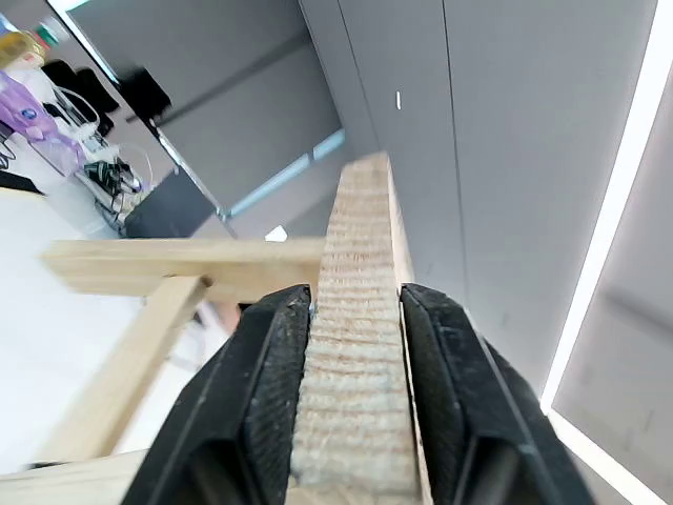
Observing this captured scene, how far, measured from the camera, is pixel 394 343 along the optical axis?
0.273ft

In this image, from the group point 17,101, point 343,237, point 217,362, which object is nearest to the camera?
point 217,362

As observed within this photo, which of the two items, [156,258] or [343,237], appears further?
[156,258]

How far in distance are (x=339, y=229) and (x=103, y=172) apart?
103.5 centimetres

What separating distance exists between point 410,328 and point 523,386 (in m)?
0.03

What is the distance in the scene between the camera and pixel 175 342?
16.0cm

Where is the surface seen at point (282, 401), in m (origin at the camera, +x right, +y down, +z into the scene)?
(-0.013, 0.027, 0.066)

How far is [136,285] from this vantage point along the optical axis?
0.19 m

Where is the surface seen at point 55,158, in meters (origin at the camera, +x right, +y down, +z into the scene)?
(-0.678, -0.267, 0.738)

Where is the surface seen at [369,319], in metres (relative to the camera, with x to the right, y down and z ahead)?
(0.007, 0.013, 0.091)

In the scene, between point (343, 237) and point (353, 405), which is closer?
point (353, 405)

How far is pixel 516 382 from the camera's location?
0.06 meters

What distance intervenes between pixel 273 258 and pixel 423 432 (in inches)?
4.35

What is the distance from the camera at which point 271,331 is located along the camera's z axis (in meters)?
0.07

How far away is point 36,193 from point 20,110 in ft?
0.51

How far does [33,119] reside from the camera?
2.038 ft

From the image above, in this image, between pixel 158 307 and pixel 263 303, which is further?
pixel 158 307

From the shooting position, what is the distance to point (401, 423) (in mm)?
70

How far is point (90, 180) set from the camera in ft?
2.83

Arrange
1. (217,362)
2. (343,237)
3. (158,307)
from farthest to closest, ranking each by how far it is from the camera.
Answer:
1. (158,307)
2. (343,237)
3. (217,362)

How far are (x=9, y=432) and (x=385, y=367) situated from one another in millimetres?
366

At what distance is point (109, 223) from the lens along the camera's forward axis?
0.86 meters

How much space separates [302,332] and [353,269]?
0.03 meters
